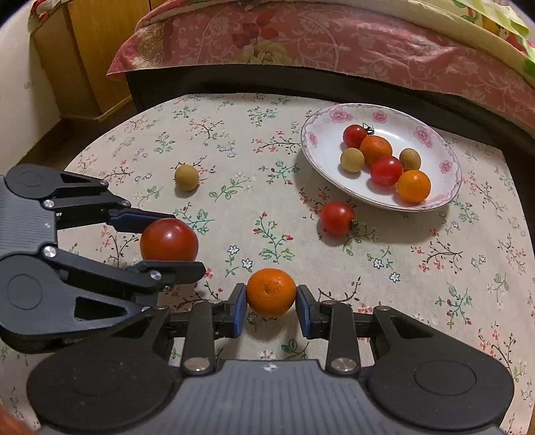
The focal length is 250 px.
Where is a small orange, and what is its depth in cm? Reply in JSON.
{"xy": [272, 290], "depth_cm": 13.5}
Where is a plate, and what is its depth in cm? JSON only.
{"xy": [322, 132], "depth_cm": 27.1}
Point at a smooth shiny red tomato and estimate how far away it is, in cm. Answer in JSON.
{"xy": [168, 239], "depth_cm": 15.5}
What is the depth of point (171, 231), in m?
0.157
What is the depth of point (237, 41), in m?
0.320
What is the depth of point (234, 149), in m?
0.291
